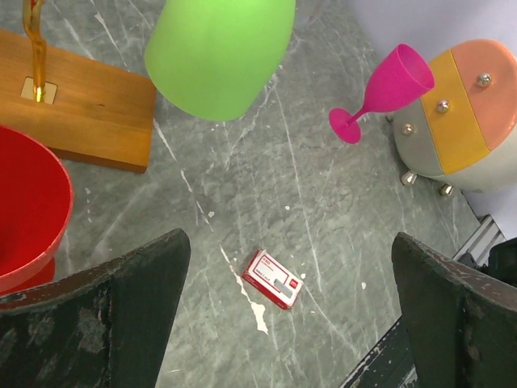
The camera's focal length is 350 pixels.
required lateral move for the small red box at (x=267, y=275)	left
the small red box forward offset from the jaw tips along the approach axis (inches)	4.1
